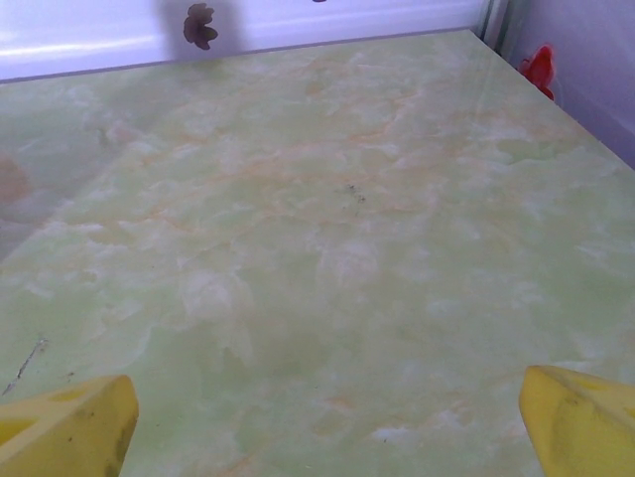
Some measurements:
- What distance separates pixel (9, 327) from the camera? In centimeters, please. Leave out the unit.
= 18.7
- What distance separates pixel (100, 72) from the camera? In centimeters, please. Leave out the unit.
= 36.9
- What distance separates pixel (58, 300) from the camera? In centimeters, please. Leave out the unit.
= 19.7
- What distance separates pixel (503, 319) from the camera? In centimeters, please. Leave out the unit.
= 18.5
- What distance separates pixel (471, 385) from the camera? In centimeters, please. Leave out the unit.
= 16.4
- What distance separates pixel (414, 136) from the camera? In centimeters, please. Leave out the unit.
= 28.7
